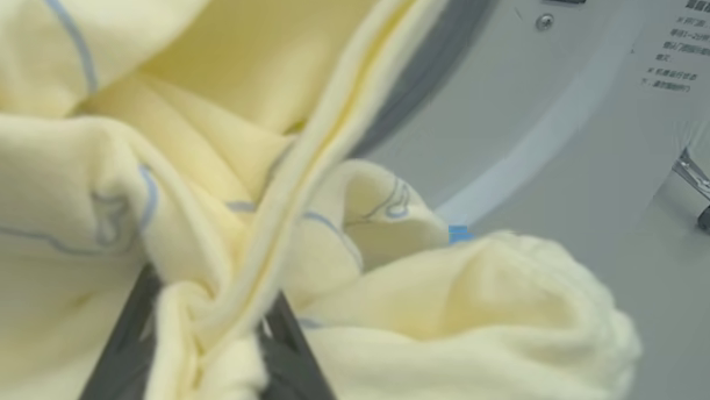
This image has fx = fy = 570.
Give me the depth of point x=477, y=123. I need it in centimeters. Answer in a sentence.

It's about 35.5 cm away.

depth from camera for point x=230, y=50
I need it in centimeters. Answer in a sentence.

Point x=230, y=50 sits about 10.8 cm away.

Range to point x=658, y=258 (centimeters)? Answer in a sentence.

I'd estimate 103.2 cm.

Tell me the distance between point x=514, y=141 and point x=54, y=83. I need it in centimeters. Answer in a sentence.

I'd say 31.1 cm.

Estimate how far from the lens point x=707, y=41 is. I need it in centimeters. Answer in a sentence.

Point x=707, y=41 sits about 32.4 cm away.

